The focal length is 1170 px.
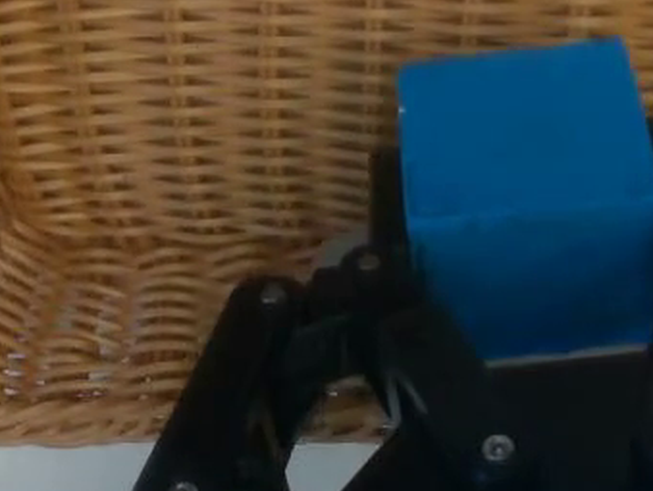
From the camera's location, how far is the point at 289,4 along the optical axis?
299mm

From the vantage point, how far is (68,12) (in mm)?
303

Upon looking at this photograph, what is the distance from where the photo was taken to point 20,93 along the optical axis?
1.030 feet

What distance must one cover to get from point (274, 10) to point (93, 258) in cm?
8.6

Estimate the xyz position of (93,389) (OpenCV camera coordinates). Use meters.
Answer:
(-0.060, 0.037, 0.302)

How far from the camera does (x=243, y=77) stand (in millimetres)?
308

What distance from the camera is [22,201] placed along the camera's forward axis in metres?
0.327

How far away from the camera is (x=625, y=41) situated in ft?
0.978

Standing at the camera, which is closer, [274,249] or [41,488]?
[274,249]

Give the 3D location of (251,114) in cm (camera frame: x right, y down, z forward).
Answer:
(-2.0, -3.4, 31.4)

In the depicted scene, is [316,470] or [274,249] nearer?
[274,249]

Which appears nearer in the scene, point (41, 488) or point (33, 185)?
point (33, 185)

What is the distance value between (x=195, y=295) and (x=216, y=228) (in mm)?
20

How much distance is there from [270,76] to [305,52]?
0.011 meters

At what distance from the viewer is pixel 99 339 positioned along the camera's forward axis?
0.312m

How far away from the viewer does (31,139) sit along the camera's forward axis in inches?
12.61

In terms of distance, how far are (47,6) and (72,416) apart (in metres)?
0.102
